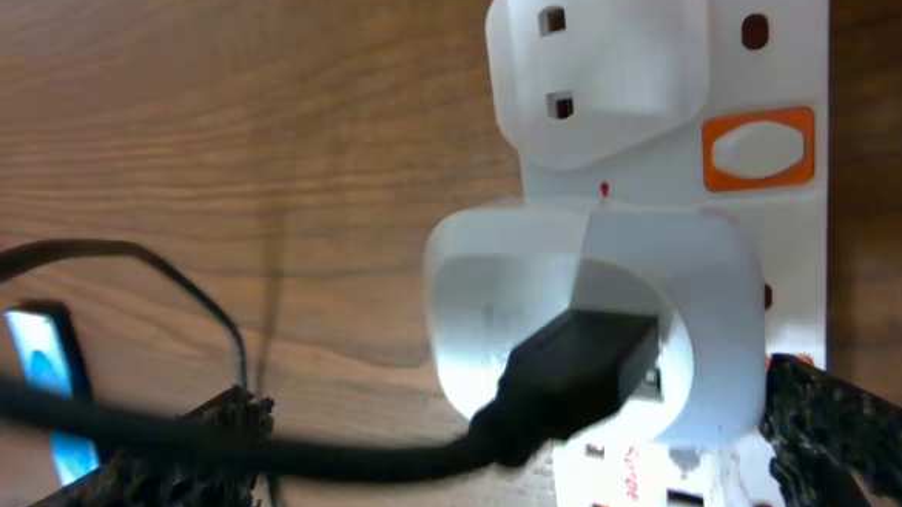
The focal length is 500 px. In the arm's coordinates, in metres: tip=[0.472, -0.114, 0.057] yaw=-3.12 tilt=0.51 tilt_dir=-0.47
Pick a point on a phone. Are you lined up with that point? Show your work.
Phone: pixel (39, 319)
Spot straight below the gripper: (501, 400)
Error right in the image ~ -0.351 m
Error up in the image ~ -0.066 m (measured parallel to the ground, though from here the point appears above the landing spot)
Image right, in the arm's axes = (cos(yaw), sin(yaw)) = (cos(-3.12), sin(-3.12)) = (-1.000, -0.022)
Image up, in the arm's axes = (-sin(yaw), cos(yaw)) = (0.022, -1.000)
Move = error right * image right + error up * image up = -0.351 * (-1.000, -0.022) + (-0.066) * (0.022, -1.000) = (0.350, 0.074) m
Target = tip + move = (0.472, -0.114) + (0.350, 0.074) = (0.822, -0.040) m
Length of the move = sqrt(0.350**2 + 0.074**2) = 0.358 m
Lined up (within 0.02 m)? 0.358 >= 0.02, so no
